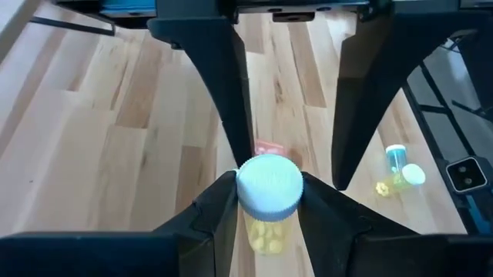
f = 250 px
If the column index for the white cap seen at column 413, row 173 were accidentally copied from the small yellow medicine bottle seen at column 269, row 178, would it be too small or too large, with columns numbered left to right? Too small.
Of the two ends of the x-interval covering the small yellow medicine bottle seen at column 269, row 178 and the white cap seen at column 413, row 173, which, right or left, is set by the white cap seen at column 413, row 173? Right.
